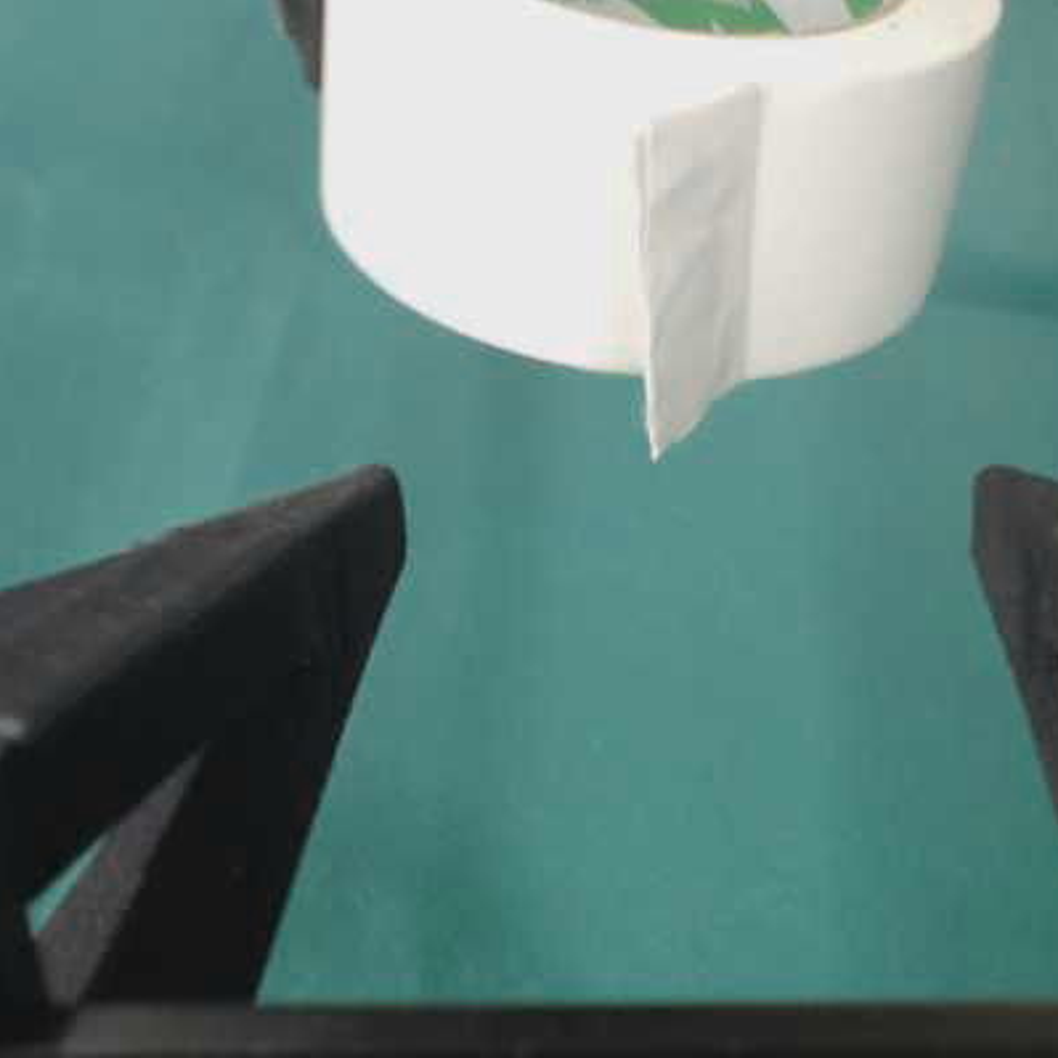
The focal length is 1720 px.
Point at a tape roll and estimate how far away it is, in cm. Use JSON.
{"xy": [674, 171], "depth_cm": 22.1}
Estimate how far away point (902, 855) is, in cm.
37.9
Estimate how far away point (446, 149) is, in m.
0.235
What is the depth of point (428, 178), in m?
0.240
